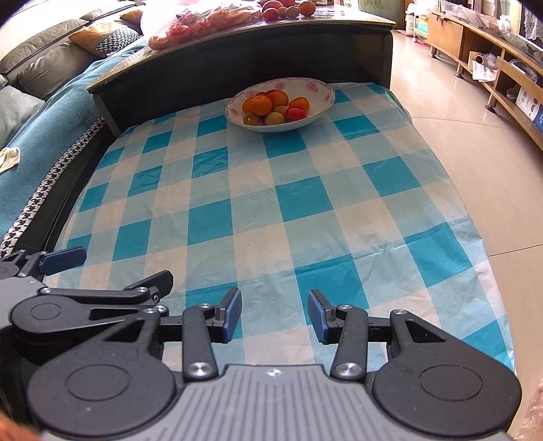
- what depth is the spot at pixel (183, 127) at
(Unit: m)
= 0.436
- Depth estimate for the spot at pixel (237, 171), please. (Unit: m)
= 0.332
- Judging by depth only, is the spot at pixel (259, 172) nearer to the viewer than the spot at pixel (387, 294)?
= No.
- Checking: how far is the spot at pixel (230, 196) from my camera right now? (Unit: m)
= 0.308
